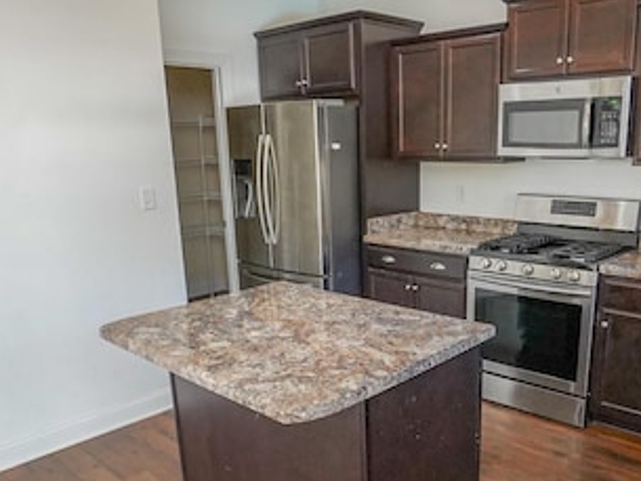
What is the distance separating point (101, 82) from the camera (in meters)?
3.38

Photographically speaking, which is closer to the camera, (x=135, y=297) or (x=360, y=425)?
(x=360, y=425)

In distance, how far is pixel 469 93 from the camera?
377 cm

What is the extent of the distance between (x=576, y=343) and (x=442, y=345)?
158cm

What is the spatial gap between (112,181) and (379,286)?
1768mm

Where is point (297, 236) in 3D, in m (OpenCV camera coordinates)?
(-0.13, -0.01, 4.06)

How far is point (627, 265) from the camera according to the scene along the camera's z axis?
2958mm

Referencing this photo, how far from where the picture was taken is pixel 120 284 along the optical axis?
3.51m

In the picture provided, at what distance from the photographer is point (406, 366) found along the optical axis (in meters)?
1.71

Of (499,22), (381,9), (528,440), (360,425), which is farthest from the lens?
(381,9)

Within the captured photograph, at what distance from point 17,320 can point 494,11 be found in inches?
130

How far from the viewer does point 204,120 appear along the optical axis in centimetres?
476

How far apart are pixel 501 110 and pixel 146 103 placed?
6.61ft

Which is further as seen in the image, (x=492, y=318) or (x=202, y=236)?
(x=202, y=236)

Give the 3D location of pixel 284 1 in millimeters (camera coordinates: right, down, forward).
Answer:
(-238, -1784, 4842)

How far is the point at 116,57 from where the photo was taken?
343 cm

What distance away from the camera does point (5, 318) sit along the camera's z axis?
3118 mm

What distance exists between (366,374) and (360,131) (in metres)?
2.67

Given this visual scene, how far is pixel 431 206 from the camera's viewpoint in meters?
4.49

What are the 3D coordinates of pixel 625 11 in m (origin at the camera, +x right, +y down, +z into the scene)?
(1.54, -1.14, 3.04)

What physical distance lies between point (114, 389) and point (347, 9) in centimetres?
324

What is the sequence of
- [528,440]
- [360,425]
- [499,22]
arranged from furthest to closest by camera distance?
[499,22] → [528,440] → [360,425]
